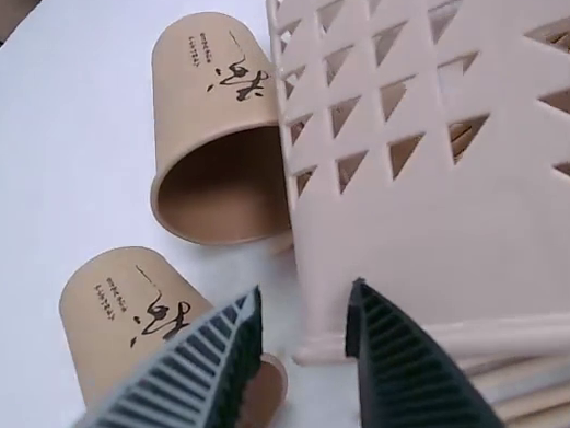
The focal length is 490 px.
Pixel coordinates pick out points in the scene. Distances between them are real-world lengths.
How far is the point at (283, 349) from the point at (415, 362)?
~11.8 cm.

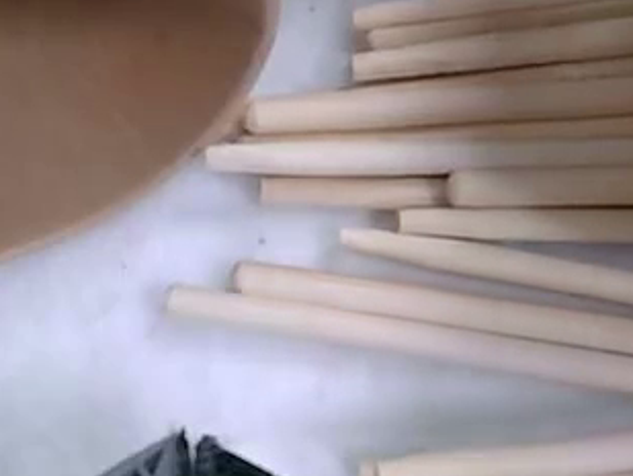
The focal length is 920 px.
How far is the point at (76, 419) from the point at (359, 466)?
~5.1 cm.

